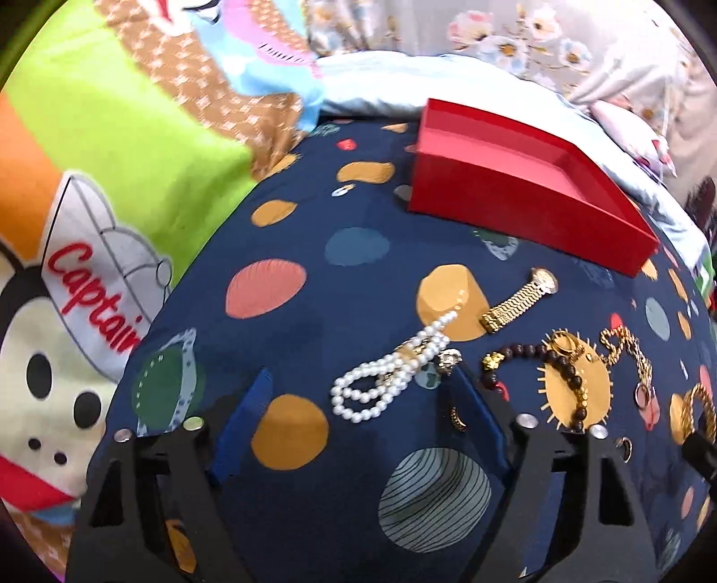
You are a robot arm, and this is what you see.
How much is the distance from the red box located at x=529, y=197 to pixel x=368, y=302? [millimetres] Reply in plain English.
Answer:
Between the red box located at x=529, y=197 and pixel x=368, y=302, the distance is 134 millimetres.
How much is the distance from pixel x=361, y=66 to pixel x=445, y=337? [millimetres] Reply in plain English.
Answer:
Between pixel x=361, y=66 and pixel x=445, y=337, the distance is 766 millimetres.
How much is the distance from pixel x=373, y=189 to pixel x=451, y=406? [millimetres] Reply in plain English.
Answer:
Between pixel x=373, y=189 and pixel x=451, y=406, the distance is 175 millimetres.
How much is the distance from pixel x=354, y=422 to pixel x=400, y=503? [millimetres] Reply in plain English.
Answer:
Between pixel x=354, y=422 and pixel x=400, y=503, the distance is 41 millimetres.
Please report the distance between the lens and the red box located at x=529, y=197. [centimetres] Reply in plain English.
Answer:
In this image, the depth of the red box located at x=529, y=197 is roughly 15.7 centimetres.
